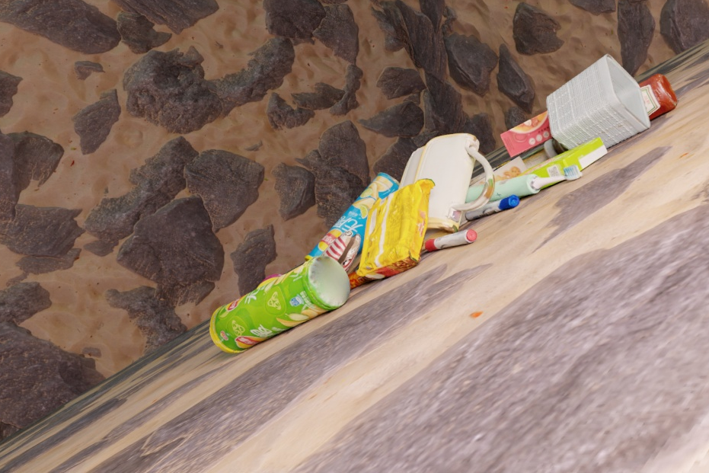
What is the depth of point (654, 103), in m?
1.013
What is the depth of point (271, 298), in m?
0.894
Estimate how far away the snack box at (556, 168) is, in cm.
95.7
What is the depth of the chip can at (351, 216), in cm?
126.0
